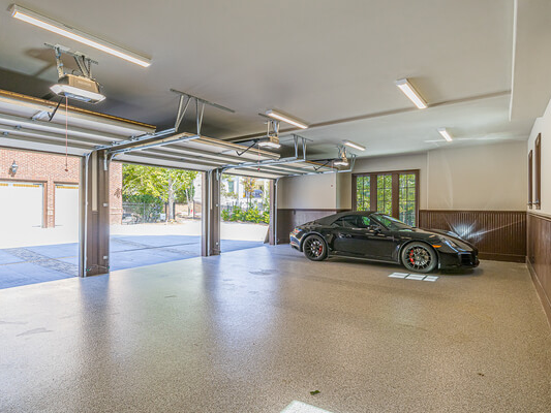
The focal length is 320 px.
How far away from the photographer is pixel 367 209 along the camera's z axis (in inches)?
429

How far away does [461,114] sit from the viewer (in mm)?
5718

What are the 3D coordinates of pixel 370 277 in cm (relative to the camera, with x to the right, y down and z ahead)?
(171, 128, 587)

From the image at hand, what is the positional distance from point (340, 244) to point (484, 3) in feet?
17.1

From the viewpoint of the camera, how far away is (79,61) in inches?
139

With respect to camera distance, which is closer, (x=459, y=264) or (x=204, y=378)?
(x=204, y=378)

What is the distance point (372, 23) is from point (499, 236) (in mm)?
7150

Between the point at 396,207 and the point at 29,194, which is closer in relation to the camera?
the point at 396,207

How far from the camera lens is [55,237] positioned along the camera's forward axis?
1163cm

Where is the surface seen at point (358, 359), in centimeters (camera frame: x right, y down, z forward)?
(68, 127, 269)

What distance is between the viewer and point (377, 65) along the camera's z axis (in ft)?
12.5

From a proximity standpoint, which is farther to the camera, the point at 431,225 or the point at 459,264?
the point at 431,225

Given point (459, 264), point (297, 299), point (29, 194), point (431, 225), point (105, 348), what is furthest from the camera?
point (29, 194)

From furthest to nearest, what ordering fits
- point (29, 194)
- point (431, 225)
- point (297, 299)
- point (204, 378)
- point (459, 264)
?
point (29, 194), point (431, 225), point (459, 264), point (297, 299), point (204, 378)

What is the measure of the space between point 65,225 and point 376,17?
15.2m

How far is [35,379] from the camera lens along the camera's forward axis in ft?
7.72

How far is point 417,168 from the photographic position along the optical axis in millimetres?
9905

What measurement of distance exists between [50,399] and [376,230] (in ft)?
19.5

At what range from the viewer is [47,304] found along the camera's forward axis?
422 cm

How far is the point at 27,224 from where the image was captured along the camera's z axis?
13.0 meters

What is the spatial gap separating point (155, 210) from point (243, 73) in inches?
647

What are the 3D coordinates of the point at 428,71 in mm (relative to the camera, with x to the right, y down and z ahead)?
(1869, -1650, 3996)

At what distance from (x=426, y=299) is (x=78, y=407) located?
13.4ft
